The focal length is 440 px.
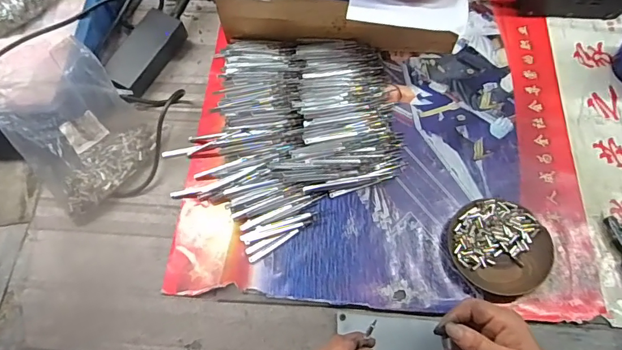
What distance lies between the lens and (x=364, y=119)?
22.87 inches

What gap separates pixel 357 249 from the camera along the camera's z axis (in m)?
0.525

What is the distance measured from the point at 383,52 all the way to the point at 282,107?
19.0cm

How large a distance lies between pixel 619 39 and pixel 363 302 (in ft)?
1.783

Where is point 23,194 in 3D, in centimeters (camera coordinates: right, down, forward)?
(-37.1, 2.6, 56.4)

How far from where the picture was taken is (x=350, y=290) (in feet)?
1.640

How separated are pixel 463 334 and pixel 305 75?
0.379 m

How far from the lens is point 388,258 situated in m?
0.519

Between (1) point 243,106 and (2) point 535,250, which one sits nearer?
(2) point 535,250

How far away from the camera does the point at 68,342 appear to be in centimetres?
48.1

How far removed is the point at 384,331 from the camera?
1.548 ft

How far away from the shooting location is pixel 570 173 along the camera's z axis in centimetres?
56.4

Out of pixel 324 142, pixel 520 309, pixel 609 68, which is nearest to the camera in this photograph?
pixel 520 309

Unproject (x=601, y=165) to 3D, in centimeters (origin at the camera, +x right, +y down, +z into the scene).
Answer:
(38.0, -1.2, 57.0)

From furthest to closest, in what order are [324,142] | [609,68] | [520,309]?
[609,68], [324,142], [520,309]

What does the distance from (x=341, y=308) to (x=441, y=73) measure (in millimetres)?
364

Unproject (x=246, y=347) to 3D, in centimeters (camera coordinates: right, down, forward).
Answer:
(-7.1, 19.0, 47.8)

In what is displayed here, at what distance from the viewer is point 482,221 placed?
0.519 m

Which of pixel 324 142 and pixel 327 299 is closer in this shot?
pixel 327 299

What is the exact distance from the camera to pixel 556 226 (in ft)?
1.737

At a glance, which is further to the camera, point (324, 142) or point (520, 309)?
point (324, 142)

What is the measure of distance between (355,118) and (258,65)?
0.152 meters

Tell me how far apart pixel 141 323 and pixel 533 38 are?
0.663m
